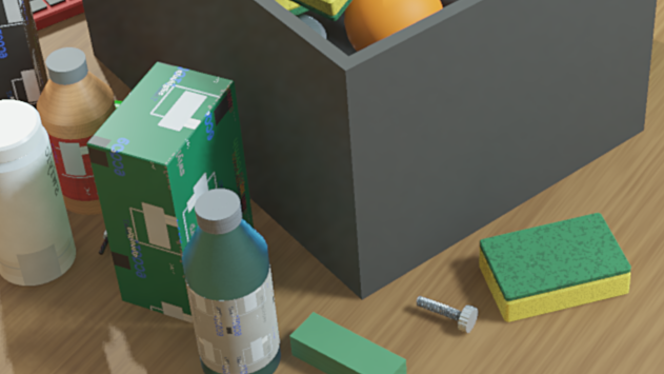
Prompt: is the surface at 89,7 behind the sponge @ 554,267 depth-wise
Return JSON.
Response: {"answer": true}

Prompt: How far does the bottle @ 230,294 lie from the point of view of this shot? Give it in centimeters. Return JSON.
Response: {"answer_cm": 103.0}

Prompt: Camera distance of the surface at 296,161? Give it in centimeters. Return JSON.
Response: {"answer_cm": 113.5}

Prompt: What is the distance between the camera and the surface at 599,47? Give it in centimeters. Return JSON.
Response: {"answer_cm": 117.0}

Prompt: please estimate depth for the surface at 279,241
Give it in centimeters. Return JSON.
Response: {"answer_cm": 120.4}

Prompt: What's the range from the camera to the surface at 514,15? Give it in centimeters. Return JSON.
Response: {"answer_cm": 108.3}

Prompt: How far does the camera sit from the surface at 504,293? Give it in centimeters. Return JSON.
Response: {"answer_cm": 110.9}

